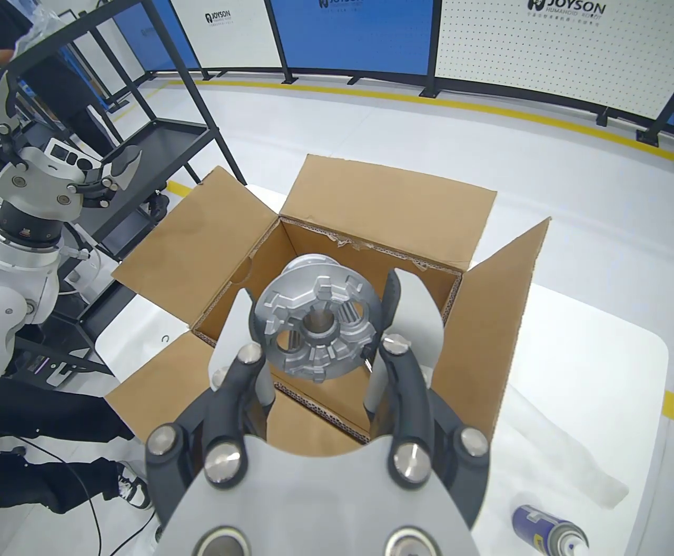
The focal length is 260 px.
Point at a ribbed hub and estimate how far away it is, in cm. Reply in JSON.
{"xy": [315, 326], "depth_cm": 10.9}
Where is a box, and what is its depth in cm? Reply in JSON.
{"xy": [400, 210], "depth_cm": 35.6}
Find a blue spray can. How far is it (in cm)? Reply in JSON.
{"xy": [548, 531], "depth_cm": 24.2}
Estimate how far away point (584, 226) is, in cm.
113.7
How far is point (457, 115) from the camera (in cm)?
168.9
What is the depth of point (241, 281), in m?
0.408
